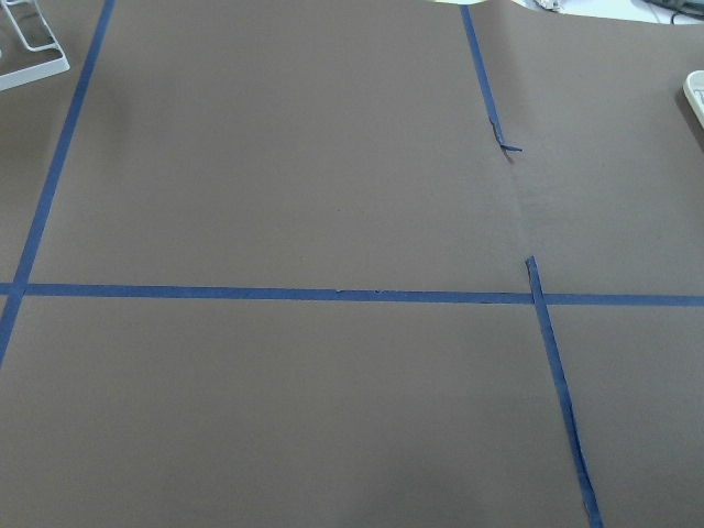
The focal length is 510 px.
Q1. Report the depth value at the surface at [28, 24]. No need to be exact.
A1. 50 cm or so.

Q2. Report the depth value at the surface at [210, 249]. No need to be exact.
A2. 41 cm or so.

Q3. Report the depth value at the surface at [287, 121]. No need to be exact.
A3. 49 cm or so.

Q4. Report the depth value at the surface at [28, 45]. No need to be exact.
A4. 48 cm or so.

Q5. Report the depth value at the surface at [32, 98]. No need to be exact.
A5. 46 cm or so.

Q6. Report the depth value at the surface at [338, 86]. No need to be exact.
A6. 52 cm or so.

